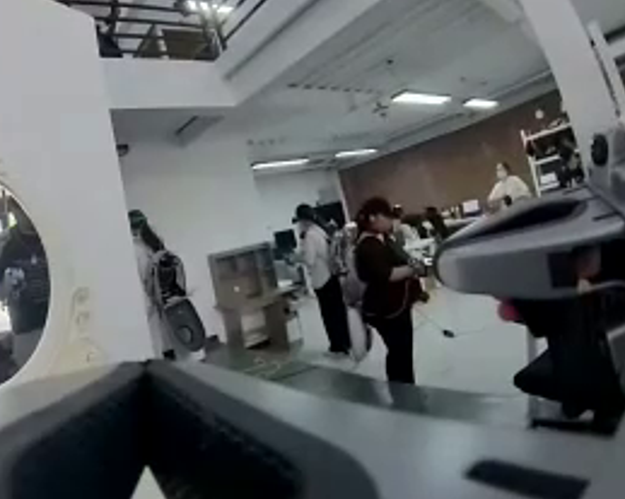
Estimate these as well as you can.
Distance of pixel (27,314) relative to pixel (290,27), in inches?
111.3 in.

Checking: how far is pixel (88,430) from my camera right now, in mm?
74 mm.

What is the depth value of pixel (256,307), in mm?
4210 mm.

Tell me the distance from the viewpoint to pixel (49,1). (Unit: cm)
75.4 cm.

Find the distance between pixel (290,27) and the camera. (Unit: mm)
2674 mm.

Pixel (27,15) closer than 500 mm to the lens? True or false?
False.

